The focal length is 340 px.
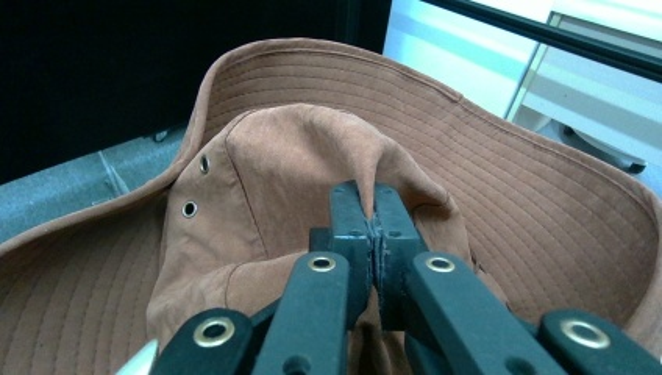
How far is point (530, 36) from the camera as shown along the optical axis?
1.059 m

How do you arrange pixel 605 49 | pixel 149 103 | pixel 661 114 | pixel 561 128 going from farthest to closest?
pixel 561 128
pixel 149 103
pixel 661 114
pixel 605 49

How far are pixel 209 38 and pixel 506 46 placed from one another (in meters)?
1.167

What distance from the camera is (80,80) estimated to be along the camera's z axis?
1.182m

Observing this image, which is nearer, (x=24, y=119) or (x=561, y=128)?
(x=24, y=119)

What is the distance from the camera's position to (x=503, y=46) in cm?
131.4

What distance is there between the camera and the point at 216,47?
4.561 feet

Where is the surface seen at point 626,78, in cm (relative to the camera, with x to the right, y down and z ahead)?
(98.8, -36.1, 112.4)

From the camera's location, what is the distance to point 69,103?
3.973 ft

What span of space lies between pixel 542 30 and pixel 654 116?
1.664 feet

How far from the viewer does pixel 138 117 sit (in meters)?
1.405

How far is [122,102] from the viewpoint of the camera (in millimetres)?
1323

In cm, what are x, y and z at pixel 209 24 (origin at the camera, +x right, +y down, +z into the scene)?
(-47.2, -63.8, 132.3)

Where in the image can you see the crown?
(313, 157)

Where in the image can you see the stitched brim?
[531,180]

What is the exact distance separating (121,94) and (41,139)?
1.044 ft

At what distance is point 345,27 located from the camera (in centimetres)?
148.7

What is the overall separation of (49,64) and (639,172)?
245.7 centimetres

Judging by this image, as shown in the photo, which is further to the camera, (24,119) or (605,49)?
(24,119)
